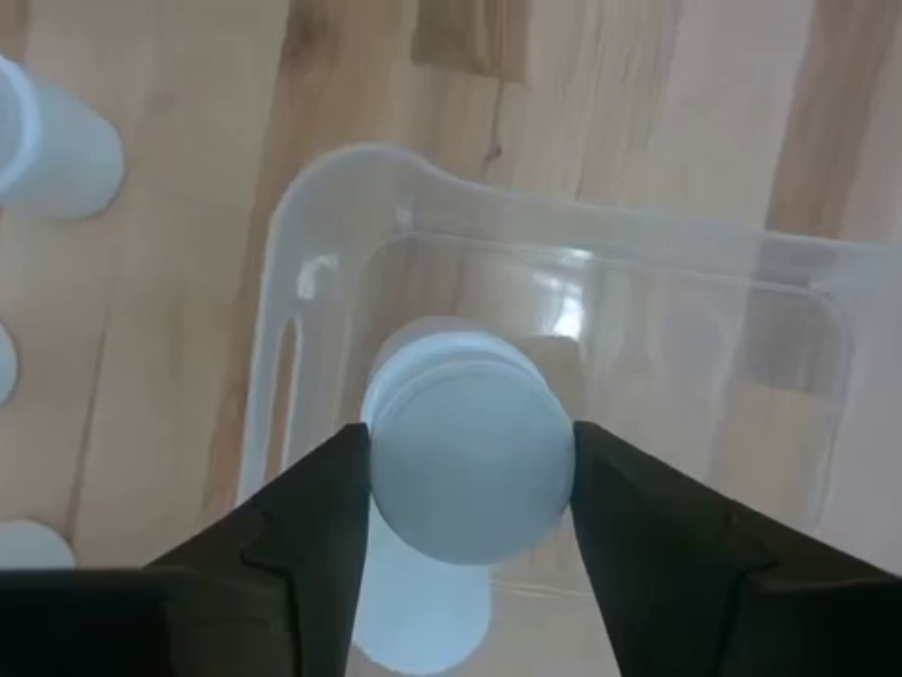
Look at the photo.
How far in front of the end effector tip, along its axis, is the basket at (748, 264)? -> 11.2 centimeters
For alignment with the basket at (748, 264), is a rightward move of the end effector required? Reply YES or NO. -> YES
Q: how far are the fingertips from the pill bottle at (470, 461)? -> 0.6 centimeters
